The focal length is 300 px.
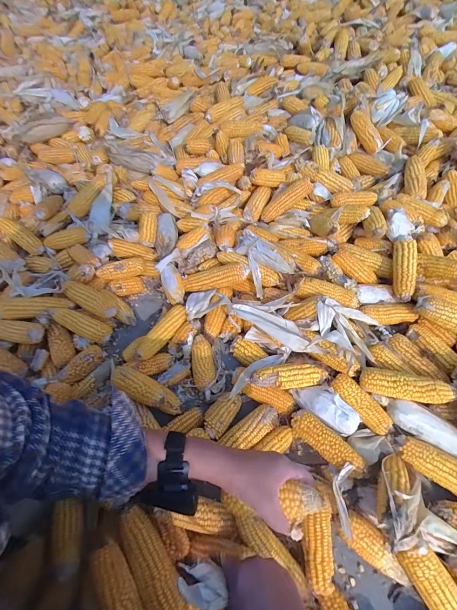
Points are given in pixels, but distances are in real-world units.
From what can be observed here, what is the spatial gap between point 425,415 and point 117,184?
0.953 meters

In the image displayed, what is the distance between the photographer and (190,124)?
1138 millimetres

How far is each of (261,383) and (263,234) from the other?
0.427 meters

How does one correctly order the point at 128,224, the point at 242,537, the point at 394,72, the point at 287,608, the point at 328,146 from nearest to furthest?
the point at 287,608
the point at 242,537
the point at 128,224
the point at 328,146
the point at 394,72

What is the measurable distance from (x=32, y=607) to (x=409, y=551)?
554 mm

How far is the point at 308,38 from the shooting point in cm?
159.7

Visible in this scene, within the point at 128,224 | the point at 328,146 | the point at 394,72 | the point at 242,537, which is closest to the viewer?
the point at 242,537

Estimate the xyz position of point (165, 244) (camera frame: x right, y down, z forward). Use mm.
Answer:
(-161, -154, 766)

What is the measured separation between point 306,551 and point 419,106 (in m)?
1.312

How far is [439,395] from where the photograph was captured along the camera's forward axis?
550mm

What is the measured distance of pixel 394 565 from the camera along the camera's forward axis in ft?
1.524

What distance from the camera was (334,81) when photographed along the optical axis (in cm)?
132.7

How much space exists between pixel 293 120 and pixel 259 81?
49.8cm

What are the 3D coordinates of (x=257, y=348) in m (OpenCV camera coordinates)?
(0.063, 0.093, 0.646)

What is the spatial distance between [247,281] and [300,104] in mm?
971

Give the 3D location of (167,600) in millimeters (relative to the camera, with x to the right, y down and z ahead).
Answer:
(-85, 407, 417)

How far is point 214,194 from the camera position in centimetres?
85.8

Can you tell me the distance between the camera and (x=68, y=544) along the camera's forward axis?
453 mm

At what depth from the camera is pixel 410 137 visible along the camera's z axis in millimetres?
1004

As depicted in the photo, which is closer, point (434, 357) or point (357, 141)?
point (434, 357)

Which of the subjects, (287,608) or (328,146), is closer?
(287,608)

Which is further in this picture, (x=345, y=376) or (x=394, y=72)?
(x=394, y=72)

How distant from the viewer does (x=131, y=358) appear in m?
0.667
